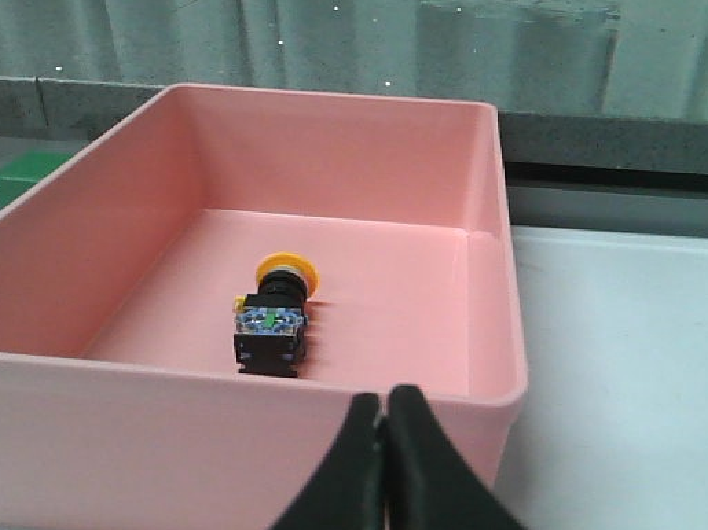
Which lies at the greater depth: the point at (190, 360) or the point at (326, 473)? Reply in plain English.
Looks like the point at (190, 360).
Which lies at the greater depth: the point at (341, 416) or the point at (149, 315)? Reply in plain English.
Looks like the point at (149, 315).
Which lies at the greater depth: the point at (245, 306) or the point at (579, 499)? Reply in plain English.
Looks like the point at (245, 306).
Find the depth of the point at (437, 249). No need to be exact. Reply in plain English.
Around 20 inches.
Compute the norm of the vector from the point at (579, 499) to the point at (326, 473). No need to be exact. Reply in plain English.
The distance is about 10 inches.
